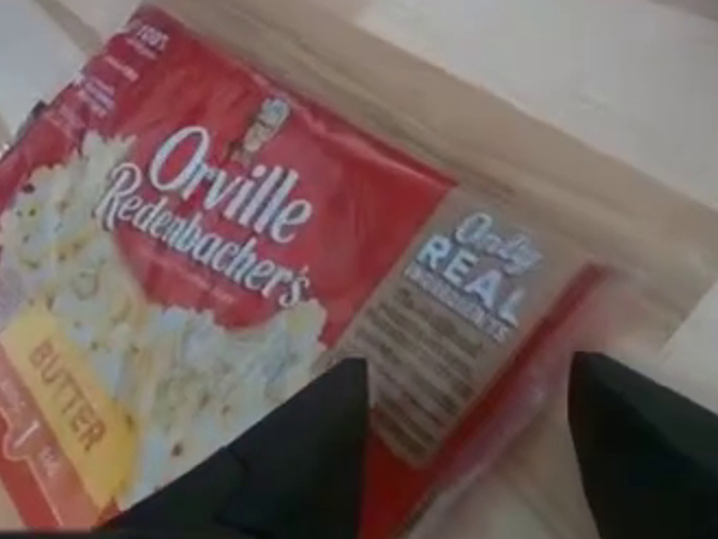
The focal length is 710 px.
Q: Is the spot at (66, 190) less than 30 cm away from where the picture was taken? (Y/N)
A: Y
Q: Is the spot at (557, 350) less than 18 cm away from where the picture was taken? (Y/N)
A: Y
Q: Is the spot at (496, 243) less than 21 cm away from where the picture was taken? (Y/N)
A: Y
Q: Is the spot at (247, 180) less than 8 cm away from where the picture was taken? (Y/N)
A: N
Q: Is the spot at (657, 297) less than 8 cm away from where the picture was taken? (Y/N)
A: N
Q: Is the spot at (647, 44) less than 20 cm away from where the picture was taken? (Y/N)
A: Y
